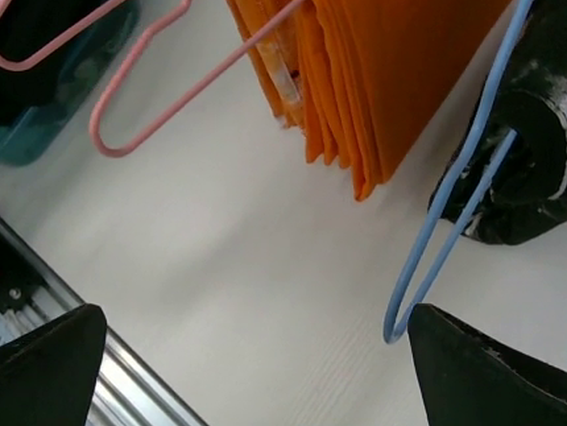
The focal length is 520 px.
In this image, is the point at (210, 311) over 100 cm away from the camera?
=> No.
how far away is the trousers at (414, 41) from the camera in this shot
Answer in a sentence.
=> The camera is 39.7 cm from the trousers at (414, 41).
Could you estimate how far the point at (211, 136) is from the camera? Tell me briefly.
=> Roughly 64.5 cm from the viewpoint.
distance from camera to the point at (481, 314)? Tell me briefly.
=> About 49.9 cm from the camera.
Estimate the camera's range to the point at (409, 33). Answer in a sentence.
=> The camera is 38.2 cm from the point at (409, 33).
How much farther away does the point at (234, 67) sit than the point at (303, 282)? Answer in a sentence.
=> The point at (234, 67) is 10.8 cm farther back.
